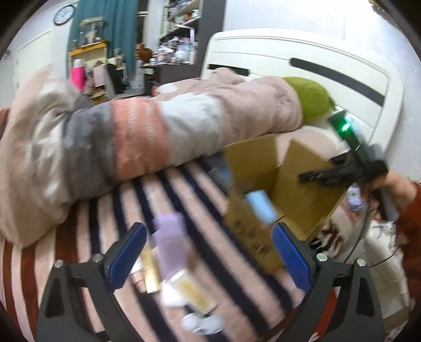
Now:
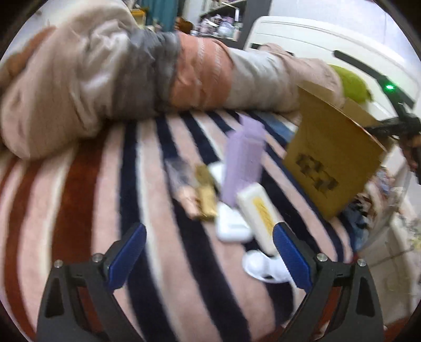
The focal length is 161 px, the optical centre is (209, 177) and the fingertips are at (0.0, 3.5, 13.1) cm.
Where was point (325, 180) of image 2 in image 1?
[260, 243]
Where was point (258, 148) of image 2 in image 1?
[180, 243]
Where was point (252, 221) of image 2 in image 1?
[184, 296]
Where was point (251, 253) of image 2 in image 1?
[186, 316]
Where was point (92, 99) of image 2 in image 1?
[53, 200]
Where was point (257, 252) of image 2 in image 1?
[191, 315]
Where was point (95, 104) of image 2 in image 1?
[57, 202]
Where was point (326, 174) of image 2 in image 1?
[260, 239]
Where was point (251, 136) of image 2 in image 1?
[168, 238]
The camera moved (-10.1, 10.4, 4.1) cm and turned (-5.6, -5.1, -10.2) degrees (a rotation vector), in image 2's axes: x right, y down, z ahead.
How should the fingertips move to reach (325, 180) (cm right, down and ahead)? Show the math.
Match in image 1: (260, 243)
Lens distortion: too large to triangulate
Depth by eye ≈ 21.3 cm
Right of the camera ≈ 18.9 cm
Down from the camera ≈ 0.5 cm
From the fingertips = (right, down, depth) − fingertips = (18.9, 0.5, 21.3) − (0.0, 3.5, 13.1) = (18.9, -3.0, 8.2) cm
Would the fingertips close on that exact spot? no
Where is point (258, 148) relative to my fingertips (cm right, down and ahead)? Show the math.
Match in image 1: (180, 243)
Lens distortion: too large to triangulate
Depth by eye ≈ 19.6 cm
Right of the camera ≈ 6.3 cm
Down from the camera ≈ -3.7 cm
From the fingertips = (right, down, depth) − fingertips = (6.3, -3.7, 19.6) − (0.0, 3.5, 13.1) = (6.3, -7.2, 6.5) cm
Would the fingertips close on that exact spot? no
